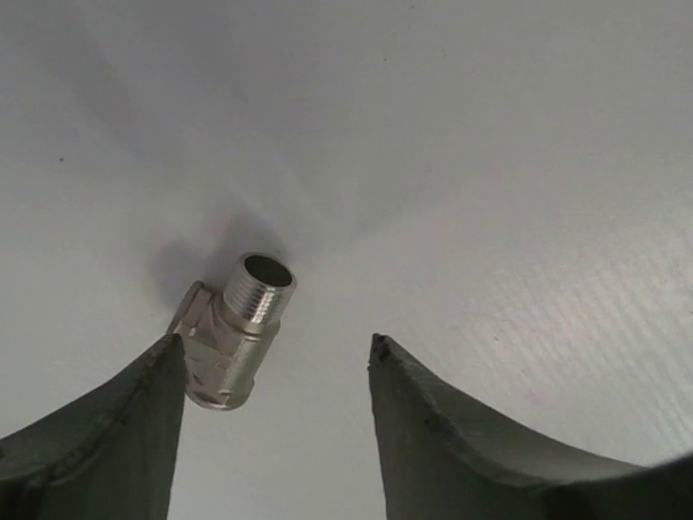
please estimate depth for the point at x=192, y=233 18.3 centimetres
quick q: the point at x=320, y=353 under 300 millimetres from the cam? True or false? true
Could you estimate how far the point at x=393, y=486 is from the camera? 11.2 centimetres
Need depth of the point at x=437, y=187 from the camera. 16.2 centimetres
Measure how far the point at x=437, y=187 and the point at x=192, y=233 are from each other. 7.9 centimetres
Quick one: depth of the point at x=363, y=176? 16.4 centimetres
